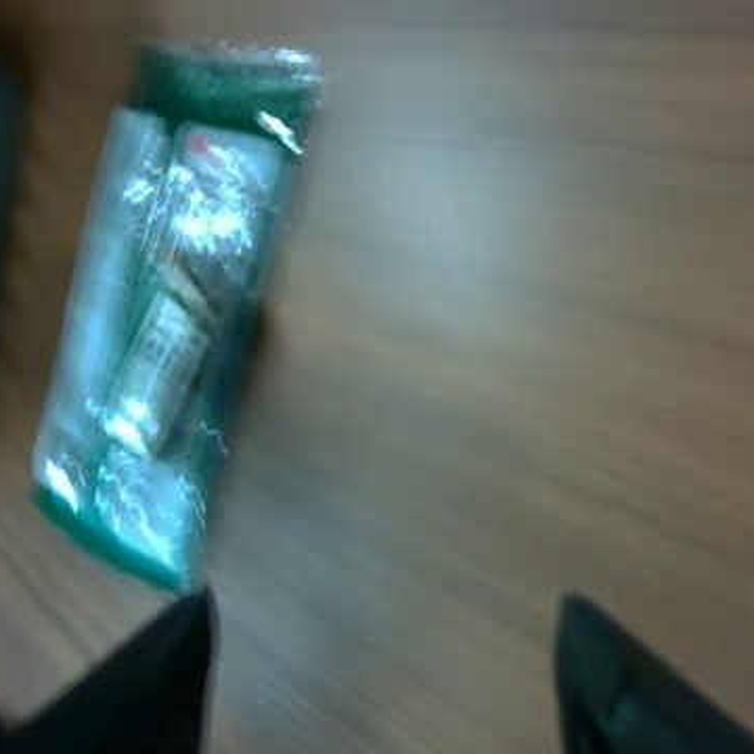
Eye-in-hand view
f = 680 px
The length of the package at (x=204, y=145) is about 295 millimeters.
The package at (x=204, y=145) appears at a camera distance of 354 millimeters.
